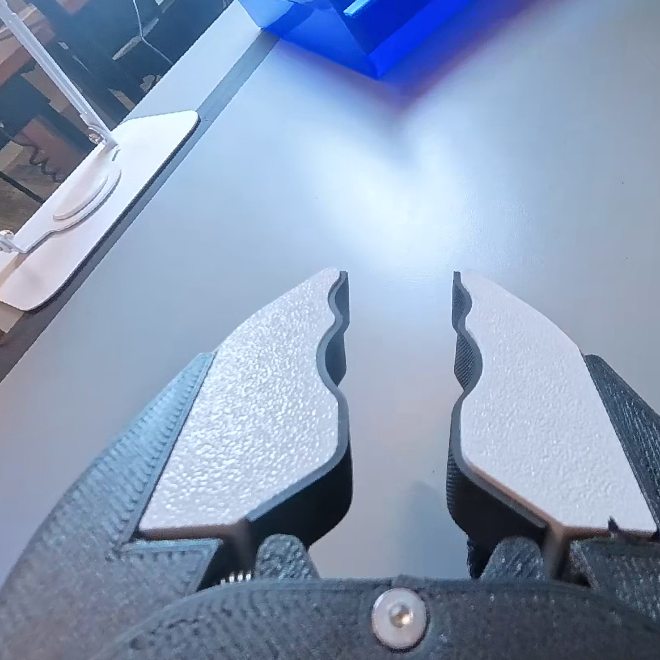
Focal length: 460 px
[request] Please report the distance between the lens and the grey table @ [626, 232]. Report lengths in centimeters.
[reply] I'd estimate 15.8cm.
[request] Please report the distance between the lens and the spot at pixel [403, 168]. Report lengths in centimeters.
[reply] I'd estimate 24.9cm.
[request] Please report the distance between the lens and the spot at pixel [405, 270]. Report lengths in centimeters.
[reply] I'd estimate 21.1cm.
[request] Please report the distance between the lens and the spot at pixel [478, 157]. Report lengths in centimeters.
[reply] I'd estimate 22.2cm.
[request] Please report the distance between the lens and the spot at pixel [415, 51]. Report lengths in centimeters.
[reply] I'd estimate 30.8cm.
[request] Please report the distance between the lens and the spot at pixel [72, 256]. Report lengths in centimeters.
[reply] I'd estimate 40.6cm.
